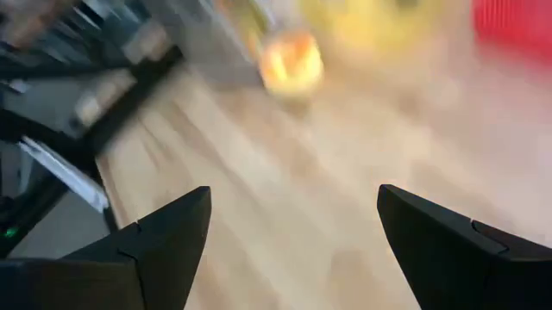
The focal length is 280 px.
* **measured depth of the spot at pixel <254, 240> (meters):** 0.307
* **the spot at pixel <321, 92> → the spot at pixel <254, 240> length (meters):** 0.191
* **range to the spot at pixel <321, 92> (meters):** 0.342
